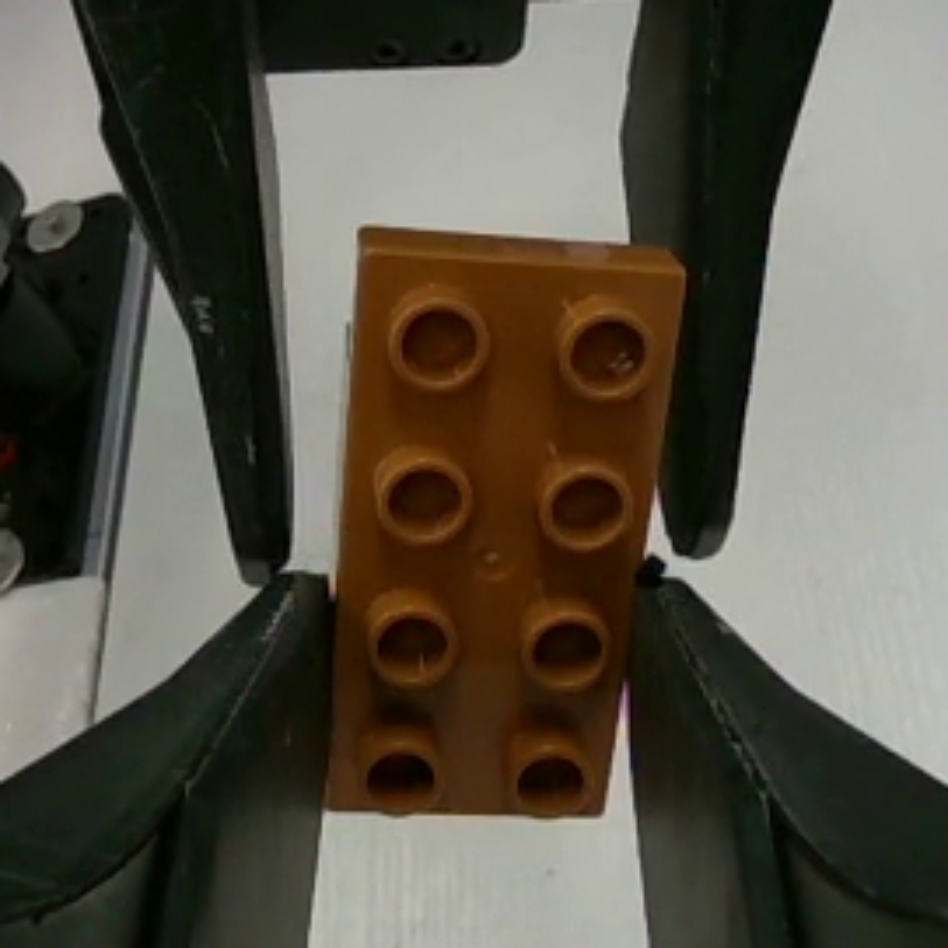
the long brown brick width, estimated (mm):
31
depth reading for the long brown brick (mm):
138
